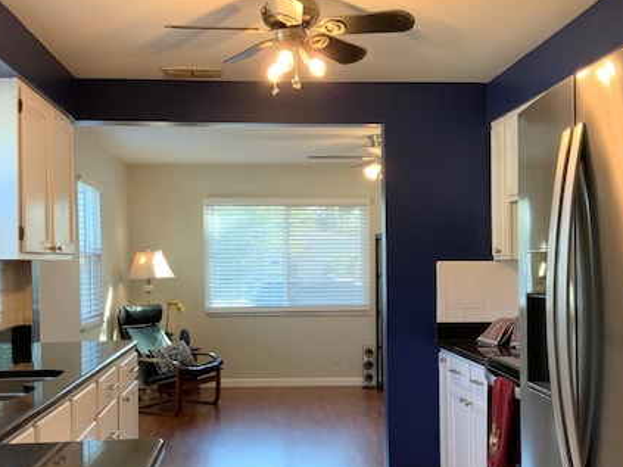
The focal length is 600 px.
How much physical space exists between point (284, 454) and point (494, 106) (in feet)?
8.83

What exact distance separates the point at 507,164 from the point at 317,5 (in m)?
1.57

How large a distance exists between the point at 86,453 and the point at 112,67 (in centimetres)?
238

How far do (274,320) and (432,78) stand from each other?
153 inches

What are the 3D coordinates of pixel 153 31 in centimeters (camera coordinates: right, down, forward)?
(-70, -89, 272)

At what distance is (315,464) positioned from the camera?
3.99 m

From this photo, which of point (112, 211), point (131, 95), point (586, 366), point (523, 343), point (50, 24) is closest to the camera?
point (586, 366)

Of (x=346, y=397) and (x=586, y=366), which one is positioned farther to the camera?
(x=346, y=397)

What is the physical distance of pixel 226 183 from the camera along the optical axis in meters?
6.79

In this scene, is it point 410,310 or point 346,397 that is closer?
point 410,310

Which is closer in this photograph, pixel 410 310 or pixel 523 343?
pixel 523 343

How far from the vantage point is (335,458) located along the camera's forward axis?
4115 mm

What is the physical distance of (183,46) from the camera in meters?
2.89

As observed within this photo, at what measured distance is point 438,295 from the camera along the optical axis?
3488 millimetres

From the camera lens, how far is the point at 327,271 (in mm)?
6855

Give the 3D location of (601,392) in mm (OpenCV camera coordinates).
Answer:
(670, 369, 1396)

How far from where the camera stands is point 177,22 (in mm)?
2648

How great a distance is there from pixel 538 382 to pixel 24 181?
7.05 ft

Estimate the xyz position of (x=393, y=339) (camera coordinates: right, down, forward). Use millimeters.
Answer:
(472, 610, 3446)

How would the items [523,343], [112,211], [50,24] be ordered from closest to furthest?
1. [523,343]
2. [50,24]
3. [112,211]

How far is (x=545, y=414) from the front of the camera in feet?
5.58

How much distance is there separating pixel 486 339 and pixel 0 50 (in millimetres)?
2647

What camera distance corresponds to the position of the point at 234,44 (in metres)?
2.88
